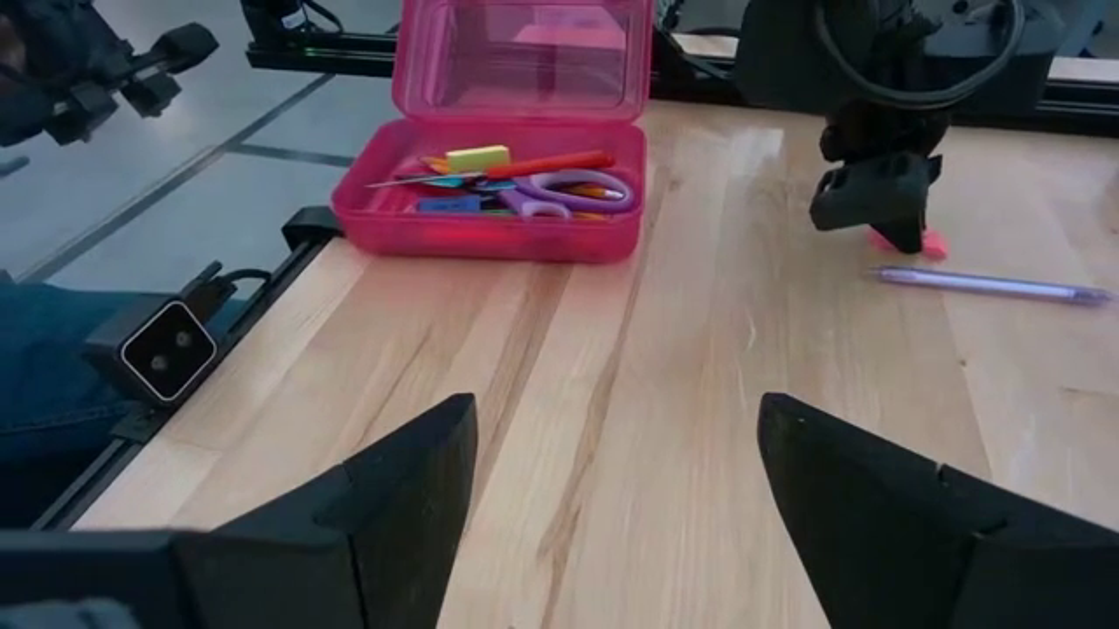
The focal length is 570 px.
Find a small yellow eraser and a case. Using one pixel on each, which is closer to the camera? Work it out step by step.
Small yellow eraser: at (467, 159), depth ≈ 44.6 cm
Case: at (521, 72), depth ≈ 50.0 cm
Compare the depths: 44.6 < 50.0
Closer to the camera: small yellow eraser
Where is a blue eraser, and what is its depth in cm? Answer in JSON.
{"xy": [441, 203], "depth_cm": 41.6}
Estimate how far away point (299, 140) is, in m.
2.32
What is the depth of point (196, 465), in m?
0.29
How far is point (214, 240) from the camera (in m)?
1.83
